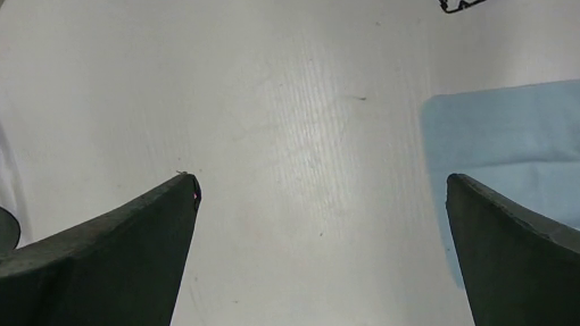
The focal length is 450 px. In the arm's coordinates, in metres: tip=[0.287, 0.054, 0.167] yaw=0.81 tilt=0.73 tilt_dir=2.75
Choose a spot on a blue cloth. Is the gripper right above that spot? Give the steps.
Blue cloth: pixel (572, 150)
Going straight down, the gripper lands at: (394, 108)
Error right in the image ≈ 0.111 m
Error up in the image ≈ -0.020 m
Image right, in the arm's axes = (cos(yaw), sin(yaw)) = (cos(0.81), sin(0.81)) = (0.689, 0.724)
Image up, in the arm's axes = (-sin(yaw), cos(yaw)) = (-0.724, 0.689)
Move = error right * image right + error up * image up = 0.111 * (0.689, 0.724) + (-0.020) * (-0.724, 0.689) = (0.091, 0.067) m
Target = tip + move = (0.287, 0.054) + (0.091, 0.067) = (0.378, 0.121) m
Distance to move = sqrt(0.091^2 + 0.067^2) = 0.113 m
Lined up (within 0.02 m)? 0.113 >= 0.02, so no
